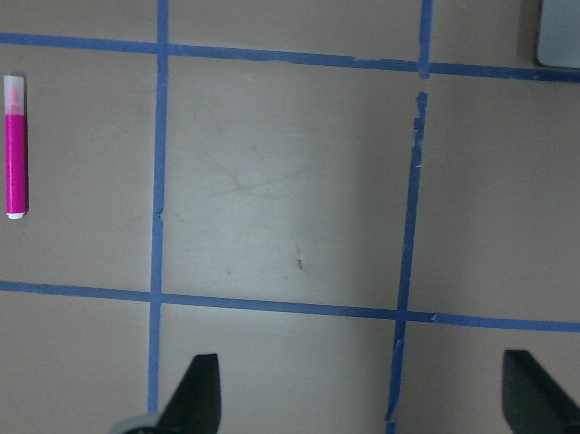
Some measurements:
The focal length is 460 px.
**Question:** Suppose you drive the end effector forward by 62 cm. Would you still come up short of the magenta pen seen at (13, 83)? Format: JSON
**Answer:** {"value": false}

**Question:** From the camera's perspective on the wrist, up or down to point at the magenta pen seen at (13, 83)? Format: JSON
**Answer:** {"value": "up"}

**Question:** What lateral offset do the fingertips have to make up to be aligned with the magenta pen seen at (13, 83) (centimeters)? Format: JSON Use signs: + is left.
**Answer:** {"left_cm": 29.7}

